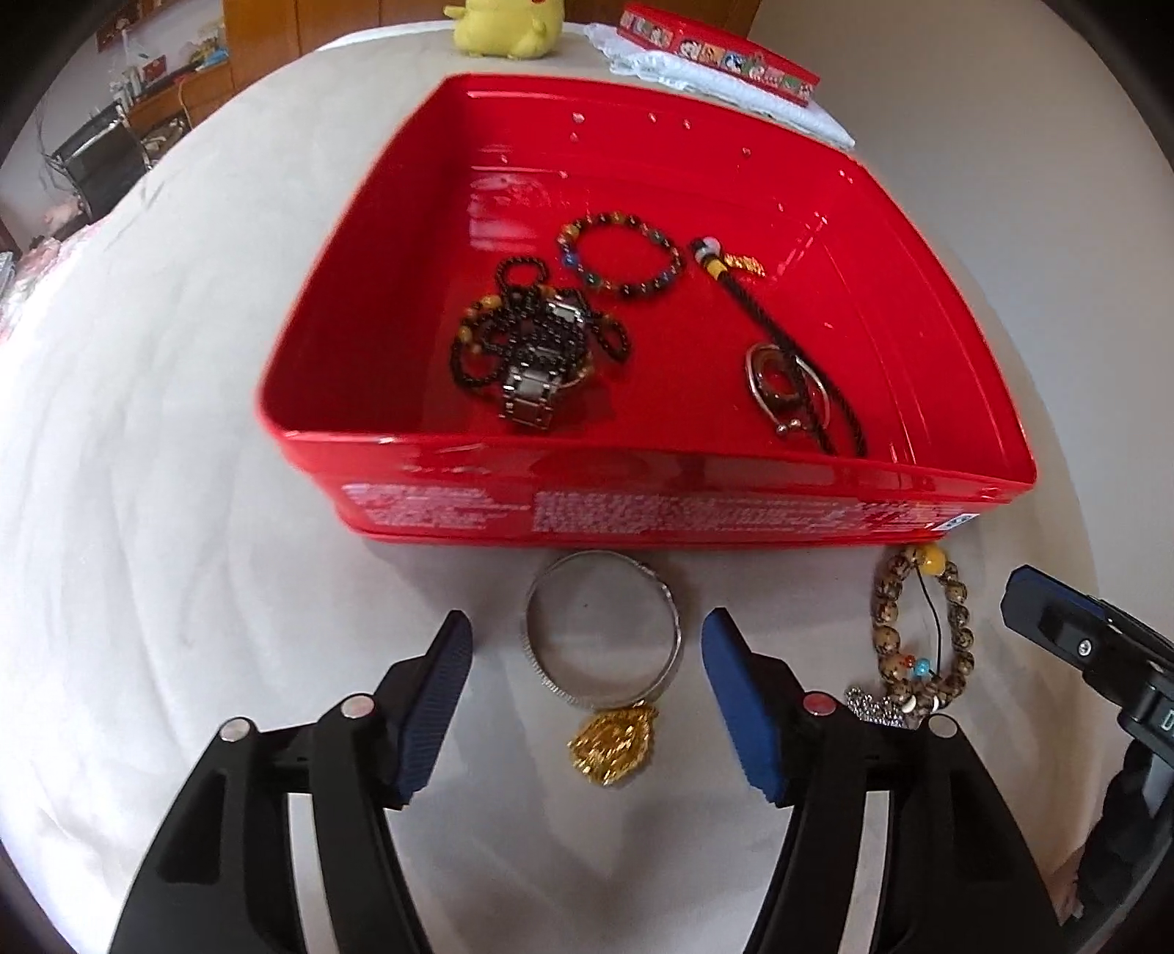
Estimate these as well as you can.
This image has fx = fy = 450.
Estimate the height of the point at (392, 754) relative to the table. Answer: 2.0 inches
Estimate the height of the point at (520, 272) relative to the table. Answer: 0.0 inches
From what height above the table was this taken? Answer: 5.3 inches
